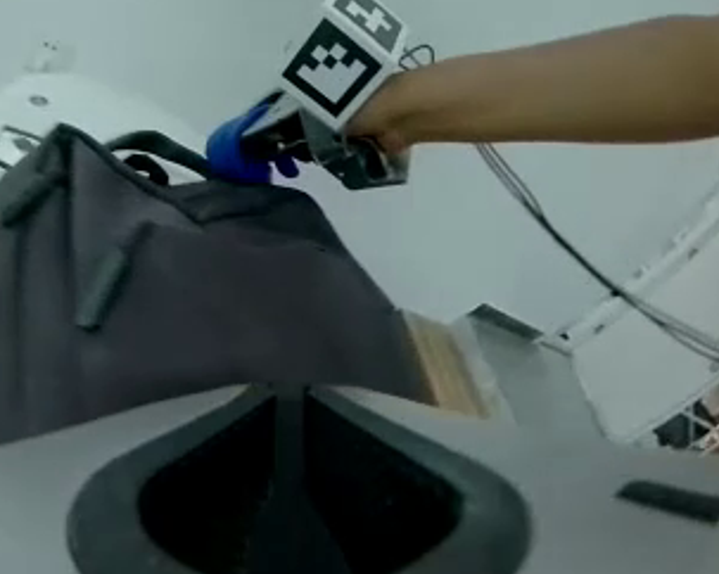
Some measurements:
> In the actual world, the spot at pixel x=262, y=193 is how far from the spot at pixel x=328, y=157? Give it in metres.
Approximately 0.081 m.
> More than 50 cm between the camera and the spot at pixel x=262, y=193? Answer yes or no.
no
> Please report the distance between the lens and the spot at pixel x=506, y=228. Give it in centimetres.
Close to 124.4 cm.
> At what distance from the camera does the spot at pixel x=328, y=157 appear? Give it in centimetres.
It's 29.0 cm away.
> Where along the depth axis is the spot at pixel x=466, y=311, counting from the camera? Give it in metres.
It's about 1.659 m away.
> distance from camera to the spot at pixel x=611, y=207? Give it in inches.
It's 54.6 in away.
